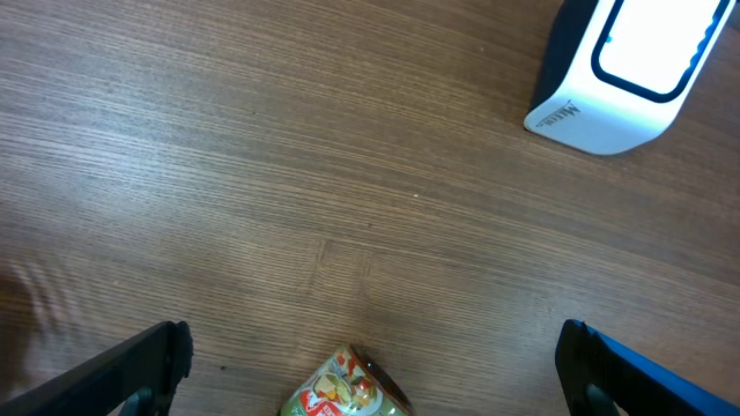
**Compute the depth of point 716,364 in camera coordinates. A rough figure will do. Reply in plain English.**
The image puts point 716,364 at a depth of 13 inches.

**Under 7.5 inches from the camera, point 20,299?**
No

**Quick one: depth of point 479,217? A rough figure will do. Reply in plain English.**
Point 479,217 appears at a camera distance of 12 inches.

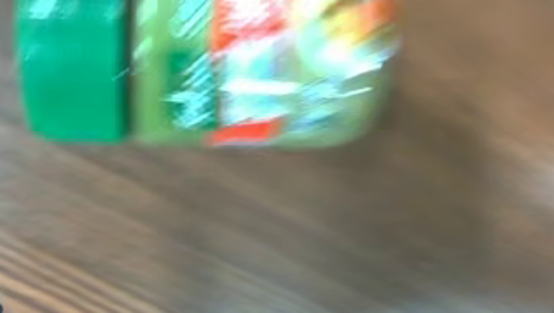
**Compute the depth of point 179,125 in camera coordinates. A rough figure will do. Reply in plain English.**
The image puts point 179,125 at a depth of 5 inches.

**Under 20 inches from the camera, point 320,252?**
Yes

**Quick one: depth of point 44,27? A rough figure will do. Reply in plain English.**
Point 44,27 appears at a camera distance of 5 inches.

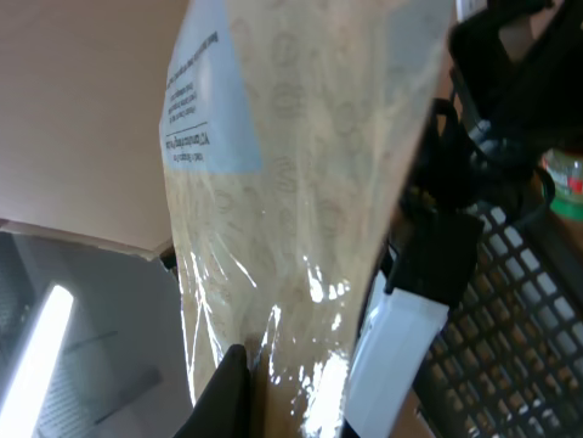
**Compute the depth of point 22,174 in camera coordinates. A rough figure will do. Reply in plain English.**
The image puts point 22,174 at a depth of 24 inches.

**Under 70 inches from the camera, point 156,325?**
No

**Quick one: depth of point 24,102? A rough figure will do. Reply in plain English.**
Point 24,102 appears at a camera distance of 20 inches.

